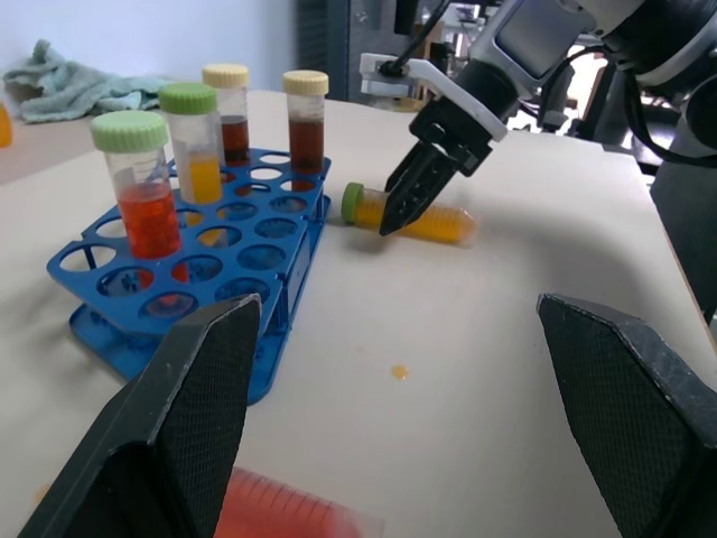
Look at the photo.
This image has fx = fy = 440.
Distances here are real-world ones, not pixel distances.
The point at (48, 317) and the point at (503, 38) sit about 34.5 centimetres from each other.
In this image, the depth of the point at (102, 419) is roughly 6.2 centimetres.
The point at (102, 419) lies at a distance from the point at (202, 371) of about 1.5 centimetres.
